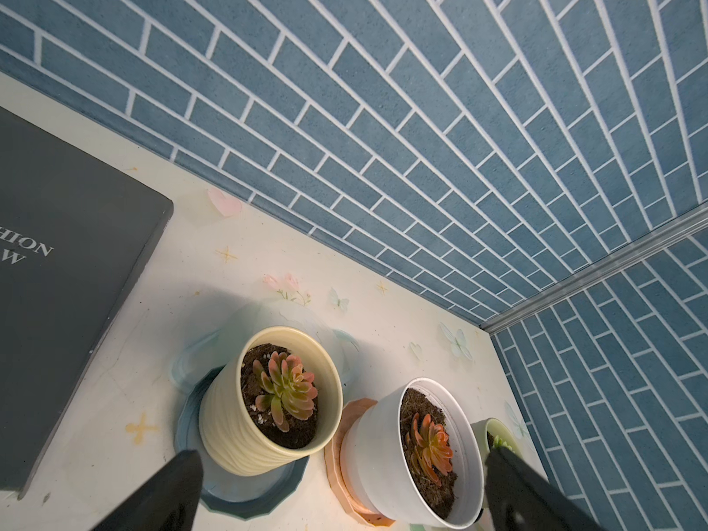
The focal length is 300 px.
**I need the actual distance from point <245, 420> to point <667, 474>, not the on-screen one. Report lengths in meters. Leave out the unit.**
0.830

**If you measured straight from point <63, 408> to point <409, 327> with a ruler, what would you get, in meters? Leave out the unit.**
0.536

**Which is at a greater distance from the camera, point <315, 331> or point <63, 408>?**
point <315, 331>

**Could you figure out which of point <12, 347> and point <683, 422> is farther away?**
point <683, 422>

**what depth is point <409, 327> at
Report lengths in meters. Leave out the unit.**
0.625

